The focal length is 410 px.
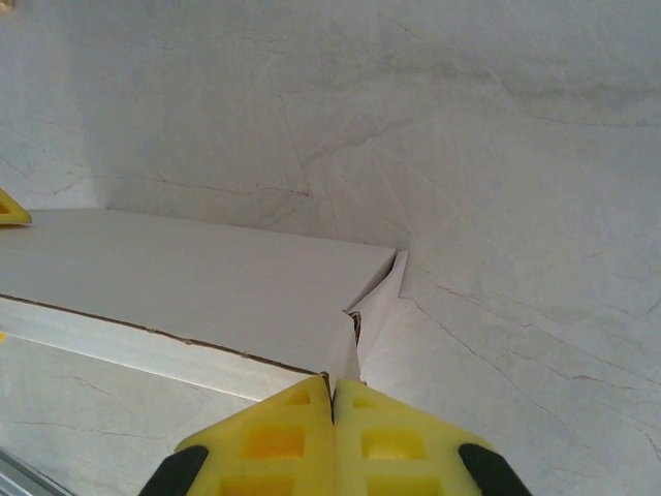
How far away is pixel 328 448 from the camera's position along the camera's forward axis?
63mm

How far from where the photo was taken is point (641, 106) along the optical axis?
18.6 cm

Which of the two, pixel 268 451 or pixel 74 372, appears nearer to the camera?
pixel 268 451

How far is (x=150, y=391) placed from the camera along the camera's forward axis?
0.279 m

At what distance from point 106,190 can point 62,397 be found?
0.162 metres

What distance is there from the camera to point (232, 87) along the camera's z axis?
0.238 meters

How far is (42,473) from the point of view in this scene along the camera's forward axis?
316 millimetres

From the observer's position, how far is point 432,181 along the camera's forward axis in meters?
0.214

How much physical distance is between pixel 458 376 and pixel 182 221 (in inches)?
7.31

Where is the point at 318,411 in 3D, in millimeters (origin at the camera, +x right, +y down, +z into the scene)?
(-1, 30, 75)

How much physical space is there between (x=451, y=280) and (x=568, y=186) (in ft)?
0.239

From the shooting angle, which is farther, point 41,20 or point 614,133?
point 41,20

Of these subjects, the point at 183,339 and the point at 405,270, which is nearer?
the point at 183,339

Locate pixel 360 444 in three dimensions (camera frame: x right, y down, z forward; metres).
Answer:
(0.006, 0.033, 0.067)

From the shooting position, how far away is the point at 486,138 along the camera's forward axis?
0.673 feet

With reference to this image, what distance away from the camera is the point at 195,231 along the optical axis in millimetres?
223

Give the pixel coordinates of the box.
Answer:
(186, 279)

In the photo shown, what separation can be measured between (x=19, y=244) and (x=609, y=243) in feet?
0.882
